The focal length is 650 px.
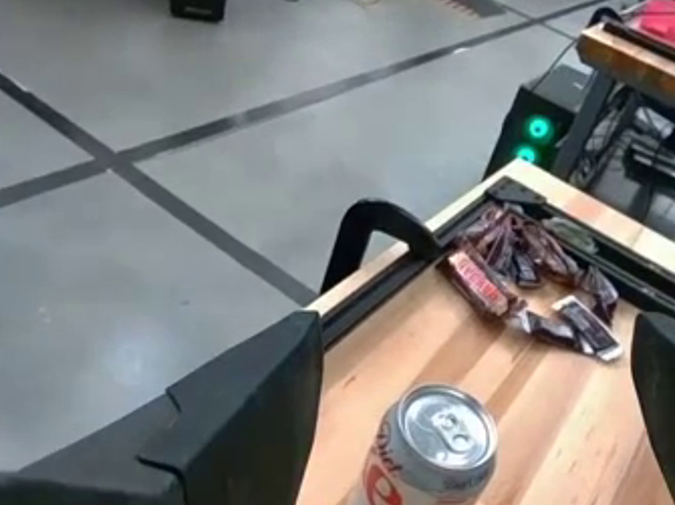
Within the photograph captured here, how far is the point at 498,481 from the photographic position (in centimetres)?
46.7

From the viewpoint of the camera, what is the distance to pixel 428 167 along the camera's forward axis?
2655mm

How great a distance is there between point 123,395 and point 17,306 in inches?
14.61

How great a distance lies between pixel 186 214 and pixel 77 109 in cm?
68.1

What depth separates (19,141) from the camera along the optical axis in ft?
7.178

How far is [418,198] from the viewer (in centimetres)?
244.7

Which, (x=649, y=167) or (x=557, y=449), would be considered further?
(x=649, y=167)

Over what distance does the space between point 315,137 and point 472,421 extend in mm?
2366

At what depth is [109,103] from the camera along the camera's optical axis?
2.492 m

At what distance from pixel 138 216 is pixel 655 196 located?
6.830 feet

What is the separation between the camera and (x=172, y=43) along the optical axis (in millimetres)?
3024

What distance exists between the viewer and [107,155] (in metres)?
2.233

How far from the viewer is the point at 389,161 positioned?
8.608 ft

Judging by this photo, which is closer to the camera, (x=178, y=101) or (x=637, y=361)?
(x=637, y=361)

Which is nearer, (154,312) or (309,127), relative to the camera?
(154,312)

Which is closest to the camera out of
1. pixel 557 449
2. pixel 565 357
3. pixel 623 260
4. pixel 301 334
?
pixel 301 334

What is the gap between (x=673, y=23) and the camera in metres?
1.785

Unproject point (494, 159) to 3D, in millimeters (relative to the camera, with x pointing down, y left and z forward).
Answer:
(-344, -587, 2366)

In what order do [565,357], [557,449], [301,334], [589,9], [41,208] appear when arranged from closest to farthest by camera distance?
[301,334]
[557,449]
[565,357]
[41,208]
[589,9]

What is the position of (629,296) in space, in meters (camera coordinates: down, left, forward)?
(0.048, -0.316, 0.673)

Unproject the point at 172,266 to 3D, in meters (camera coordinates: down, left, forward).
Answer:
(0.037, 0.446, 1.877)

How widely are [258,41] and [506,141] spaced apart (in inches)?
60.53

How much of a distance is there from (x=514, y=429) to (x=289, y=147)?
212.1cm
